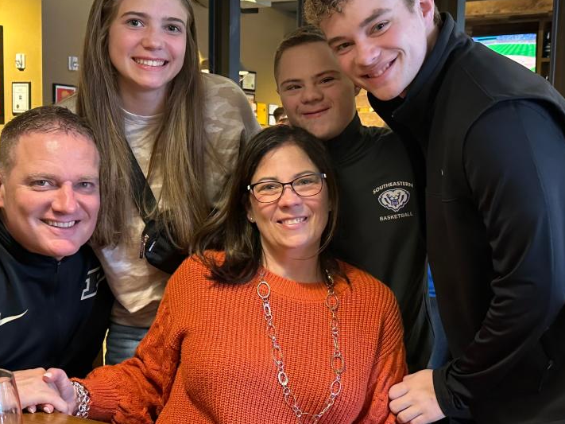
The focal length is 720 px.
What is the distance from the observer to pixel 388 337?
1687mm

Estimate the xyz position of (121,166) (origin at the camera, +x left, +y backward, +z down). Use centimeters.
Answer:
(43, -191, -12)

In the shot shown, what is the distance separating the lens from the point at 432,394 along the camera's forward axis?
1554 mm

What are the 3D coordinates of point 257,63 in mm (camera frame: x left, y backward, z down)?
(403, -11447, -2356)

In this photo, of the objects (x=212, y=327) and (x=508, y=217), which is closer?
(x=508, y=217)

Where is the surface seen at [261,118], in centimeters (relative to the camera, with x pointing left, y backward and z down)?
(33, -1146, -149)

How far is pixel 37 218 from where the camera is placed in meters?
1.70

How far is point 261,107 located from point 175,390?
10099mm

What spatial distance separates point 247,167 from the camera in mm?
1820

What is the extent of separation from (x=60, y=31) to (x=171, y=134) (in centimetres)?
664

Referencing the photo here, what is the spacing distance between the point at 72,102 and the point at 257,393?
1.01m

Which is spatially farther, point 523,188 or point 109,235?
point 109,235

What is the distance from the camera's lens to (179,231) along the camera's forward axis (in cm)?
192

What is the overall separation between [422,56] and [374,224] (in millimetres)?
499

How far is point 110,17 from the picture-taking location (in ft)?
6.53

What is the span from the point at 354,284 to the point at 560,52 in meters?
1.59

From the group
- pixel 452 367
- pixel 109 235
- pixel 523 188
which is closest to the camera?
pixel 523 188

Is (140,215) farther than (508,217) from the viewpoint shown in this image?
Yes

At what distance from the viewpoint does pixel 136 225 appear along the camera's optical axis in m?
1.96

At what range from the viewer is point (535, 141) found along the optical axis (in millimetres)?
1295

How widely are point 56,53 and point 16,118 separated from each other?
6619 mm

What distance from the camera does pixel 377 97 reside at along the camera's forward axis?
1.65 m

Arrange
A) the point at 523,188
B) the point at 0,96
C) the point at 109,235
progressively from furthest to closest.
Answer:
the point at 0,96 > the point at 109,235 > the point at 523,188
